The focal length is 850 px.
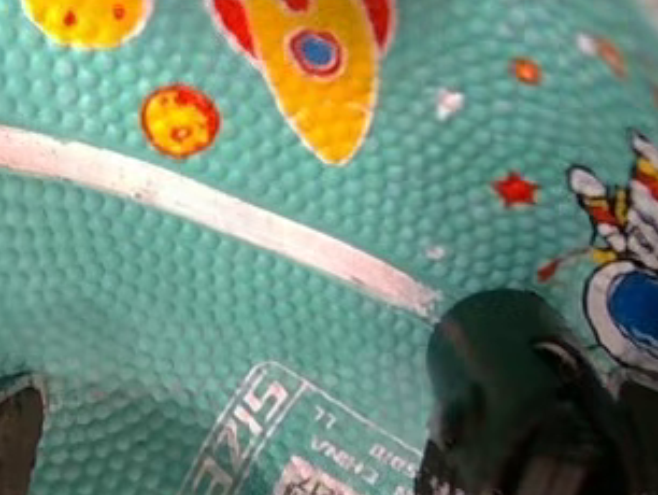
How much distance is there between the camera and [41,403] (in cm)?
9.3

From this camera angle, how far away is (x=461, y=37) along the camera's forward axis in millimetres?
85

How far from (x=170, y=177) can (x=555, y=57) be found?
1.63 inches

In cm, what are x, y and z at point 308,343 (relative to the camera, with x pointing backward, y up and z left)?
(-10.5, -1.2, 0.3)

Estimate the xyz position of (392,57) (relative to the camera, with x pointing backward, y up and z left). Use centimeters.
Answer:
(-8.8, 1.9, -0.6)

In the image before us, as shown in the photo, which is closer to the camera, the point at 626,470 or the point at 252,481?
the point at 626,470

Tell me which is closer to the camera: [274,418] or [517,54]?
[517,54]

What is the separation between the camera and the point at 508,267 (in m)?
0.10

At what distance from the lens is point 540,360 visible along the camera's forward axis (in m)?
0.08

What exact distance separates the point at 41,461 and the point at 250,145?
44mm

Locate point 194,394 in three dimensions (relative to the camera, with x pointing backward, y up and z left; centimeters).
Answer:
(-10.4, -1.8, 1.7)

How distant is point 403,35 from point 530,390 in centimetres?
3.6

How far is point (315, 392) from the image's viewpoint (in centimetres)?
10.7

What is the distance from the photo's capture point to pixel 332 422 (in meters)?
0.11

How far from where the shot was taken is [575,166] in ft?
0.30

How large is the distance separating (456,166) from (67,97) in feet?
0.14

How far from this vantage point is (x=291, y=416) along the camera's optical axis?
0.349 feet

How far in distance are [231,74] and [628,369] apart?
5.7 cm

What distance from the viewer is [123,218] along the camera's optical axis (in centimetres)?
9.6

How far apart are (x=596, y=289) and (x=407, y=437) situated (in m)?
0.03
